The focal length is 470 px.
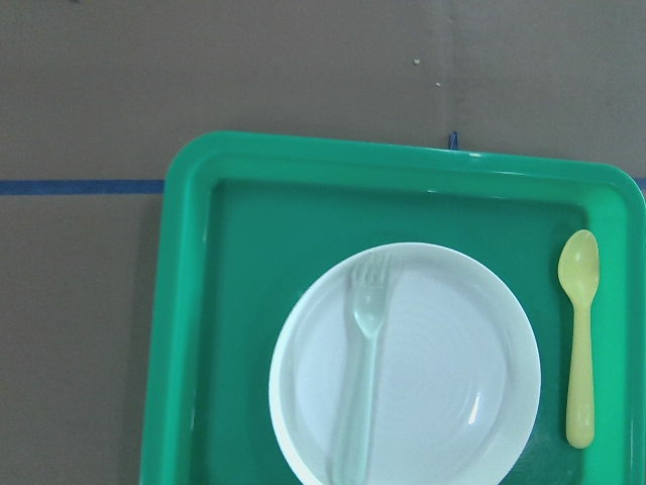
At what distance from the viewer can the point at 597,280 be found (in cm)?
33.5

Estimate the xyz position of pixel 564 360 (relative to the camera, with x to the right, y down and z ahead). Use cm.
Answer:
(17.8, 8.5, 34.6)

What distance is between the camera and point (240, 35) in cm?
32.5

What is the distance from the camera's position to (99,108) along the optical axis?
307mm

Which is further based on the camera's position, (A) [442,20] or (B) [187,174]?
(A) [442,20]

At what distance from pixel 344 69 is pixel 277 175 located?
0.094m

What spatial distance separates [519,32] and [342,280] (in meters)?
0.236

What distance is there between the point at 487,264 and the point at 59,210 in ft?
0.963

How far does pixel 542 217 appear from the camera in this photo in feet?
1.152

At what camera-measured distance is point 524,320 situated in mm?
325

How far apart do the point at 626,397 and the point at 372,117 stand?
0.259 m

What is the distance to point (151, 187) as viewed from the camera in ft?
1.015

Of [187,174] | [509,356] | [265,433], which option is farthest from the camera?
[509,356]

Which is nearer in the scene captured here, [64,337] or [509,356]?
[64,337]

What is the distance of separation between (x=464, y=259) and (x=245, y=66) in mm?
201

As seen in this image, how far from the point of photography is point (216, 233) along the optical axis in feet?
1.022

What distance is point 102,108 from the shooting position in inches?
12.11

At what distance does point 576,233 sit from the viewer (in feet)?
1.124

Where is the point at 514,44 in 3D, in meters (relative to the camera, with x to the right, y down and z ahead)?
(0.146, -0.153, 0.358)

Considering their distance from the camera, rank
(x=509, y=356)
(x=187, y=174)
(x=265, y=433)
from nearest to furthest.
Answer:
(x=187, y=174)
(x=265, y=433)
(x=509, y=356)

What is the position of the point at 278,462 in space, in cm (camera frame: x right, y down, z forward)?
(-3.0, 14.3, 30.9)

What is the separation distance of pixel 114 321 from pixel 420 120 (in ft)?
0.823

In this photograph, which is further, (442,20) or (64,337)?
(442,20)
